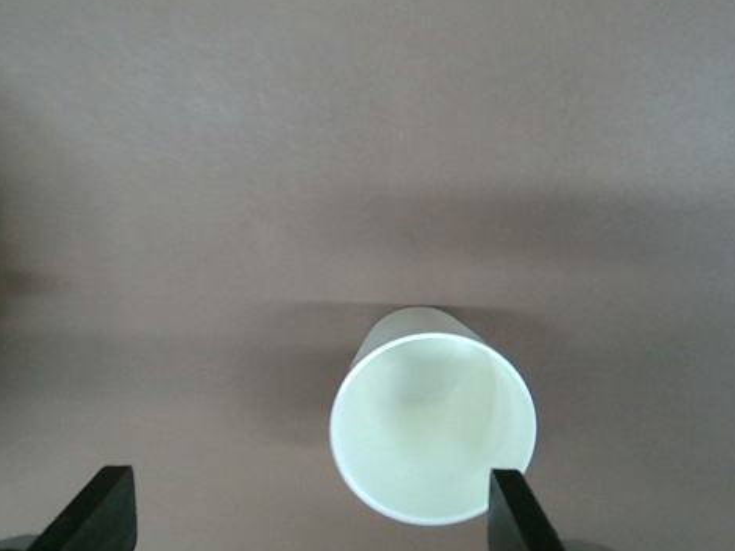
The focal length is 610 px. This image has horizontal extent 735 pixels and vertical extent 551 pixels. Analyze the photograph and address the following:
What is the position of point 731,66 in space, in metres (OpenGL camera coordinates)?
(0.166, 0.096, -0.279)

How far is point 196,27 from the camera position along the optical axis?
0.277 meters

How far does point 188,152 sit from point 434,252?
0.419 feet

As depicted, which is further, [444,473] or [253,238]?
[253,238]

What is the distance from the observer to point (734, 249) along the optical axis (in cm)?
29.6

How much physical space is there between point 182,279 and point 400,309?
109mm

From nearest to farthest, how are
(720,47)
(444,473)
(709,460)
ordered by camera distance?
1. (444,473)
2. (720,47)
3. (709,460)

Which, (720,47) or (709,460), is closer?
(720,47)

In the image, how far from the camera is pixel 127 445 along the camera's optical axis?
31.8 centimetres

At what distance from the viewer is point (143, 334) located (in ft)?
1.003

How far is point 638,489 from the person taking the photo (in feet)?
1.051

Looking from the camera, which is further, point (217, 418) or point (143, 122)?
point (217, 418)

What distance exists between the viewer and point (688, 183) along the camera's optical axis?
290 millimetres

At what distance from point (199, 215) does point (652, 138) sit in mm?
218

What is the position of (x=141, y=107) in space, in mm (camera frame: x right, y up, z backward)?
(-107, 80, -284)

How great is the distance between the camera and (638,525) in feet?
1.064

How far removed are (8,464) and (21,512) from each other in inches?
1.14

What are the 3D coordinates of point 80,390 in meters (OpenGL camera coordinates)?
(-0.150, -0.060, -0.312)

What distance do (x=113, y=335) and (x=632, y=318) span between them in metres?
0.260

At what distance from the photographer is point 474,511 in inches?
9.34

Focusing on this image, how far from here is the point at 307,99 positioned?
283 mm

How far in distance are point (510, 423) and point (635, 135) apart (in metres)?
0.147

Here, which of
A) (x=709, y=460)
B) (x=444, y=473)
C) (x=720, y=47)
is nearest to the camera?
(x=444, y=473)
